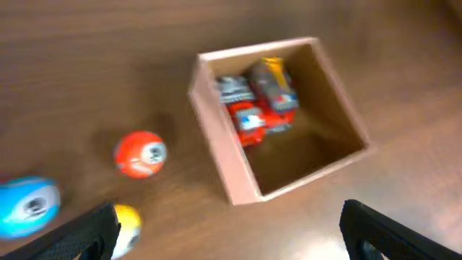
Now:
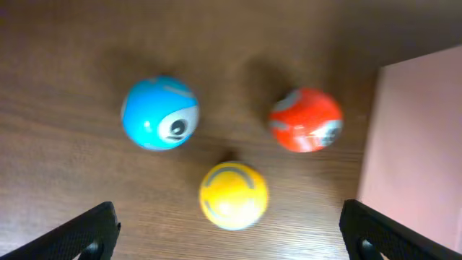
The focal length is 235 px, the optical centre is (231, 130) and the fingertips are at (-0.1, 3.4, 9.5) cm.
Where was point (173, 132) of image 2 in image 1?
[31, 211]
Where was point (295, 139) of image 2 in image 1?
[133, 168]
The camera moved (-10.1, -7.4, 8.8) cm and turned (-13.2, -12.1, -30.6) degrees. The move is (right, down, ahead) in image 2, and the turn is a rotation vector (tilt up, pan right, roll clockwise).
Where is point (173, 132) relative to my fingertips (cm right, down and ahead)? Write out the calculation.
Same point in image 1: (31, 211)
Lens distortion: small
With the camera's turn undone = (31, 211) rotated by (13.2, 12.1, 30.6) degrees = (105, 66)
Disparity in x = 105 - 173 = -68 px
Pixels from centre = 105 - 231 = -126 px
Depth = (focal length * move right - pixels from centre * move ahead) / disparity = (235 * (-10.1) - (-126) * 8.8) / (-68) = (-2373.5 - (-1108.8)) / (-68) = -1264.7 / (-68) = 18.6 cm
Right of the camera = (x - centre x) * depth / focal length = (173 - 231) * 18.6 / 235 = -4.6 cm
Down from the camera = (y - centre y) * depth / focal length = (132 - 130) * 18.6 / 235 = 0.2 cm
Offset = (right, down, depth) - fingertips = (-4.6, 0.2, 18.6) - (-0.1, 3.4, 9.5) = (-4.5, -3.2, 9.1) cm
Would the fingertips close on that exact spot? no
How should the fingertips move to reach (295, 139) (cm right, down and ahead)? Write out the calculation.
Same point in image 1: (133, 168)
Lens distortion: small
With the camera's turn undone = (133, 168) rotated by (13.2, 12.1, 30.6) degrees = (193, 75)
Disparity in x = 193 - 295 = -102 px
Pixels from centre = 193 - 231 = -38 px
Depth = (focal length * move right - pixels from centre * move ahead) / disparity = (235 * (-10.1) - (-38) * 8.8) / (-102) = (-2373.5 - (-334.4)) / (-102) = -2039.1 / (-102) = 20.0 cm
Right of the camera = (x - centre x) * depth / focal length = (295 - 231) * 20.0 / 235 = 5.4 cm
Down from the camera = (y - centre y) * depth / focal length = (139 - 130) * 20.0 / 235 = 0.8 cm
Offset = (right, down, depth) - fingertips = (5.4, 0.8, 20.0) - (-0.1, 3.4, 9.5) = (5.5, -2.6, 10.5) cm
Would the fingertips close on that exact spot? no
